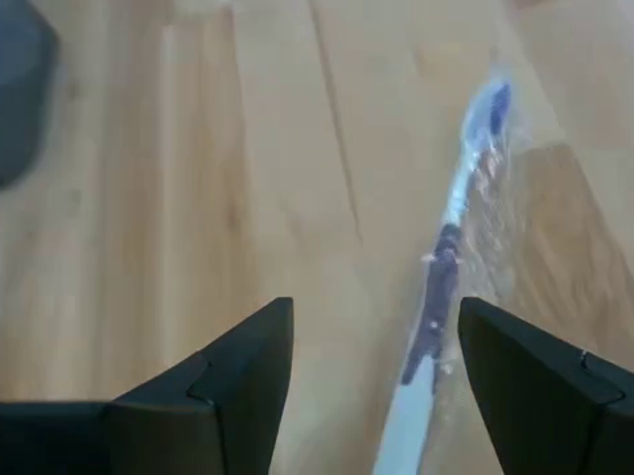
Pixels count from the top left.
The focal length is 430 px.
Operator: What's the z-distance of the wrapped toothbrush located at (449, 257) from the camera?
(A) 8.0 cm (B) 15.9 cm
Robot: (B)
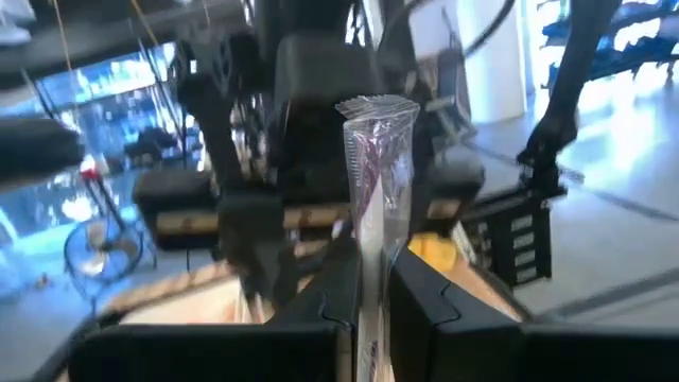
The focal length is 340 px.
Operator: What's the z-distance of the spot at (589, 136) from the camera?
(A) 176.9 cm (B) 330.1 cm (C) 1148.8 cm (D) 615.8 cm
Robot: (B)
